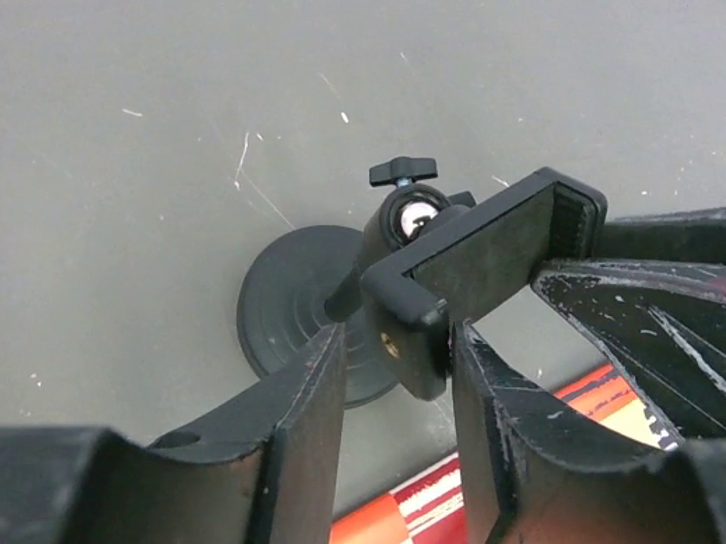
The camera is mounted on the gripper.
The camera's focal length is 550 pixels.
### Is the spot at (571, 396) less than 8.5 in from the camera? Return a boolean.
False

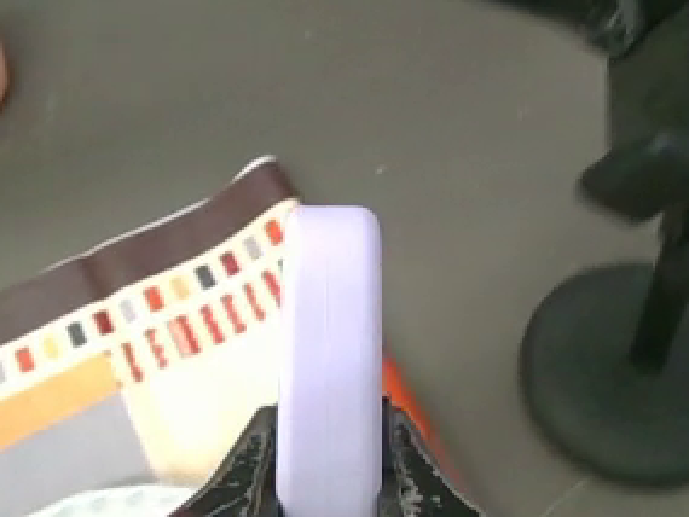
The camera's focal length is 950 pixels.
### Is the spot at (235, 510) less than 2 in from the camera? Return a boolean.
False

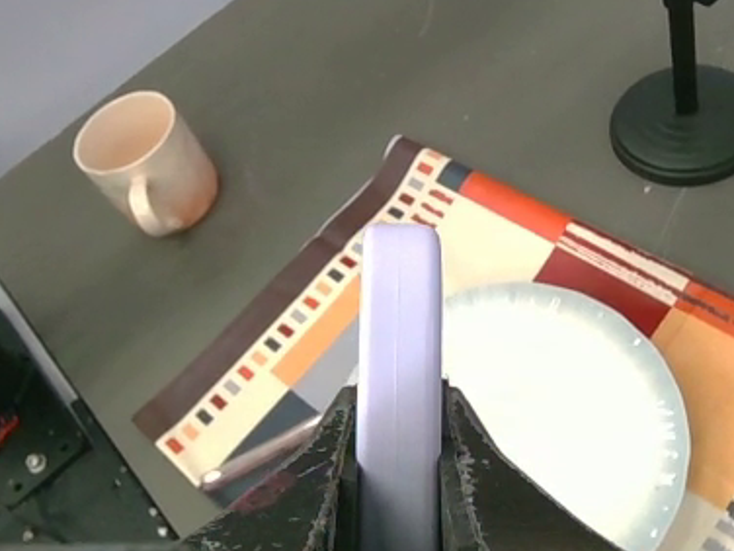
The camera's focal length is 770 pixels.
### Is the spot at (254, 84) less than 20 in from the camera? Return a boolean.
False

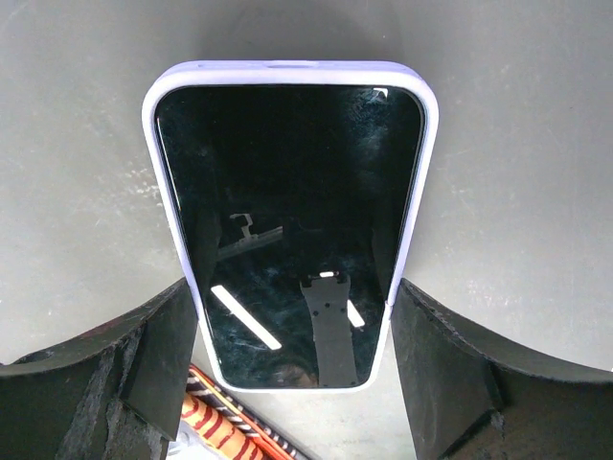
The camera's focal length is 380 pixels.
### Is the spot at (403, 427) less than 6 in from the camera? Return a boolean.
False

